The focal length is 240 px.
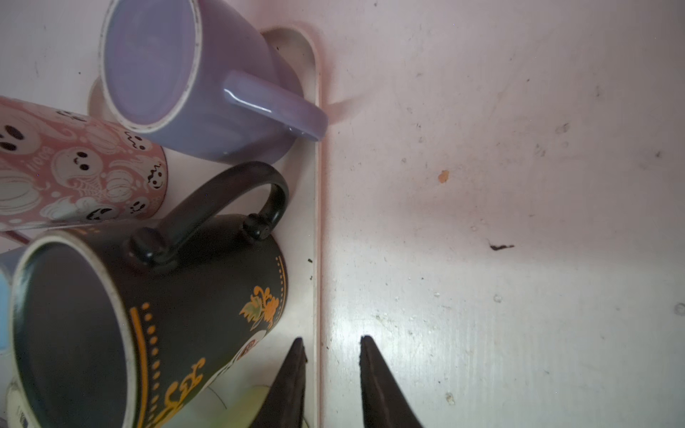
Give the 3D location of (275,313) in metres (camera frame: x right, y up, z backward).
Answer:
(-0.039, -0.070, -0.178)

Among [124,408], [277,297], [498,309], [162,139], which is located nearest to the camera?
[124,408]

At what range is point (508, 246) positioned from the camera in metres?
0.14

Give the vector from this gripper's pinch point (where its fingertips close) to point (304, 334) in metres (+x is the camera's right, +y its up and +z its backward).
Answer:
(-0.018, -0.039, -0.095)

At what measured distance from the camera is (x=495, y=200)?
5.65 inches

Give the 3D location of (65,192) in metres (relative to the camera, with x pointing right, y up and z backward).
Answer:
(-0.188, 0.014, -0.171)

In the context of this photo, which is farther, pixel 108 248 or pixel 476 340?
pixel 476 340

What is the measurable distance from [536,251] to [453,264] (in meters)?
0.04

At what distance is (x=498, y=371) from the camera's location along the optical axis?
14.7 centimetres

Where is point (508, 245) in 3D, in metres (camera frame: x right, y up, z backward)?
(0.108, -0.018, -0.142)

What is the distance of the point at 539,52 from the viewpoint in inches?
5.24

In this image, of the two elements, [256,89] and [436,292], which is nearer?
[256,89]

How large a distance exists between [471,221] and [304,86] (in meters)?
0.14

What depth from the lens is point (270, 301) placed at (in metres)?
0.17

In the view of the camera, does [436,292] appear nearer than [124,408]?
No

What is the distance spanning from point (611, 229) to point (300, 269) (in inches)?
7.28

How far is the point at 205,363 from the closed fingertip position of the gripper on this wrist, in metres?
0.07

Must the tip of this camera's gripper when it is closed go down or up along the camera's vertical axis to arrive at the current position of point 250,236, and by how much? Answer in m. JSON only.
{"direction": "up", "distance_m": 0.035}

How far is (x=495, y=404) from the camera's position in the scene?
14.8 cm

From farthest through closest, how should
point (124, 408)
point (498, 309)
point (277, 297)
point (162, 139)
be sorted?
1. point (277, 297)
2. point (498, 309)
3. point (162, 139)
4. point (124, 408)

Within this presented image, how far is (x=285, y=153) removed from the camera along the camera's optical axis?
186mm

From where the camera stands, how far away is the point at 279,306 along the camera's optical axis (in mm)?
181

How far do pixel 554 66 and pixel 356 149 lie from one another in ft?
0.38

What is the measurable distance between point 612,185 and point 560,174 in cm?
2.2

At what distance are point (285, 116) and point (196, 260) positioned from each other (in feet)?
0.28

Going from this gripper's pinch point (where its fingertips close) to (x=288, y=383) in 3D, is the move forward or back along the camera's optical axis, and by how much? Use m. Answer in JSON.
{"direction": "back", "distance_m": 0.025}

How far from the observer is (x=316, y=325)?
0.18m
